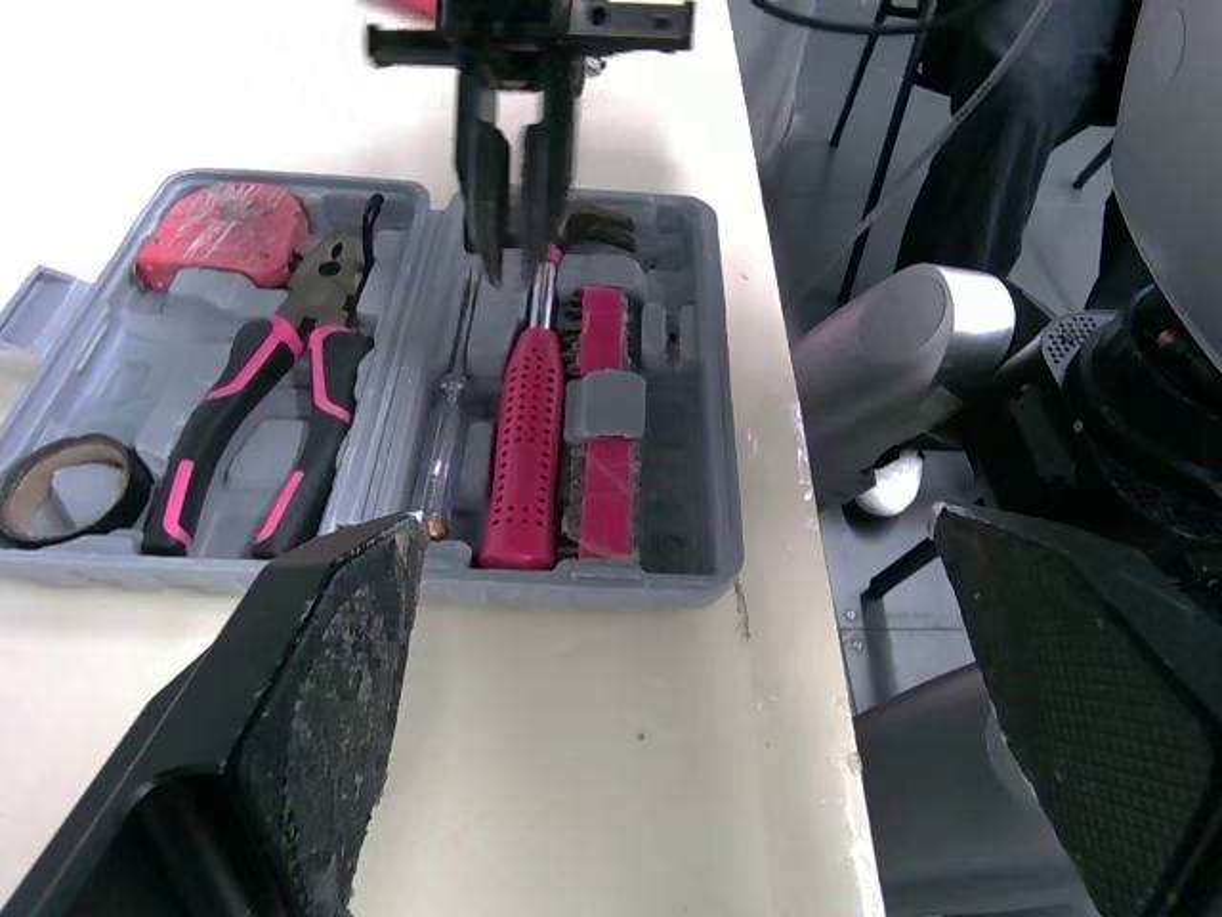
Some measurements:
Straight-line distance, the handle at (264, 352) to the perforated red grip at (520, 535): 12 cm.
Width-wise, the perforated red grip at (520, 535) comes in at 2 cm.
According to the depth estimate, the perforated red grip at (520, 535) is 23 cm from the camera.
